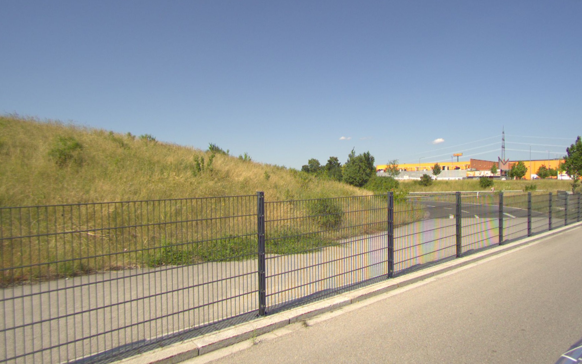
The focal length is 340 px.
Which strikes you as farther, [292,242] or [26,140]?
[26,140]

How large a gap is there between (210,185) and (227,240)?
6.85 m

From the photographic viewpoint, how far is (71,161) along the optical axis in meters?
14.5

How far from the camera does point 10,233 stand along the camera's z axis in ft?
28.9

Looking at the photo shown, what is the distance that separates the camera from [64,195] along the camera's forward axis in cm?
1108

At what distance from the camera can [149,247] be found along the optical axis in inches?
362

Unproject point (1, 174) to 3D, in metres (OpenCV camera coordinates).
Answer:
(-9.84, -0.25, 11.88)

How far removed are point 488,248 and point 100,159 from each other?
15.1 m

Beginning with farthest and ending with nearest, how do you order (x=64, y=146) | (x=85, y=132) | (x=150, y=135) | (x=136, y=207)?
(x=150, y=135), (x=85, y=132), (x=64, y=146), (x=136, y=207)

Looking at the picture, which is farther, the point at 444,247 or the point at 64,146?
the point at 64,146

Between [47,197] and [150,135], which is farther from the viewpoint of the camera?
[150,135]

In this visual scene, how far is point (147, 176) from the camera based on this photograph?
48.3 ft

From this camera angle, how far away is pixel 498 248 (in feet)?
26.4

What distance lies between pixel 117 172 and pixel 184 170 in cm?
283

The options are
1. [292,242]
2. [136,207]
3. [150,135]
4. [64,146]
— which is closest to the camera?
[292,242]

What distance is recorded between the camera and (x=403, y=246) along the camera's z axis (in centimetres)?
955

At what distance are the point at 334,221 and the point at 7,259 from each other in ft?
40.6

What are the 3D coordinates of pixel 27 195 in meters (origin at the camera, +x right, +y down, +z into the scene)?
(-8.31, 0.40, 10.97)

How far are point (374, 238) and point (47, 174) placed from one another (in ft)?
39.1

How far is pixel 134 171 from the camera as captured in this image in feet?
53.1

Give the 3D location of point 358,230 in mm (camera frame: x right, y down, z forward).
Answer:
(2676, 1839, 13597)

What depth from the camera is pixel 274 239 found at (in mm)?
10006

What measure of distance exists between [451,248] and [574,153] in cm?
3124
